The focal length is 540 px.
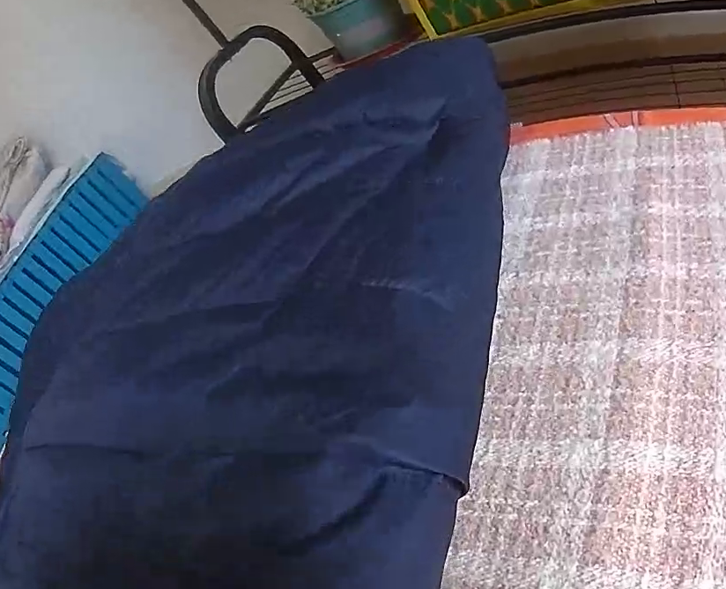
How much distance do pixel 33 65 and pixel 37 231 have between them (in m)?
0.615

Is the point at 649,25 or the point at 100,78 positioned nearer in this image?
the point at 649,25

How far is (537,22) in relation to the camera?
61.4 cm

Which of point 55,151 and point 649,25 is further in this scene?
point 55,151

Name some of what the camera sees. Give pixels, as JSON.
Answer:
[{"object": "blue slatted crate", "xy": [36, 322]}]

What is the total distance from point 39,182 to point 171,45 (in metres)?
0.863

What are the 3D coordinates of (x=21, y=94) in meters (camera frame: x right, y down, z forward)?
(-1.249, -0.853, 1.676)

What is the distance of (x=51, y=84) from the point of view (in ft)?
5.292

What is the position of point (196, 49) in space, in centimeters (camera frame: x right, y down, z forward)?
(-46.0, -73.4, 141.0)

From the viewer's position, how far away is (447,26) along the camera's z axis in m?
0.696

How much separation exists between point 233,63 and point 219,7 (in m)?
0.197

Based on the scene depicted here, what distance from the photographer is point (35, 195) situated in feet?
5.804

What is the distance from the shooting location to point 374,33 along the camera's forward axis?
2.575 ft

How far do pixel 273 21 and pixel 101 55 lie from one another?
2.016 ft

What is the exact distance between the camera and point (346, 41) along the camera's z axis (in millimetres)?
806

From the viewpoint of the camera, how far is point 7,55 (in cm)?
151.6

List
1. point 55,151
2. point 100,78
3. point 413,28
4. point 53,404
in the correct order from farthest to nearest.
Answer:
point 55,151, point 100,78, point 413,28, point 53,404

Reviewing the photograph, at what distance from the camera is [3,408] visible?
4.763ft
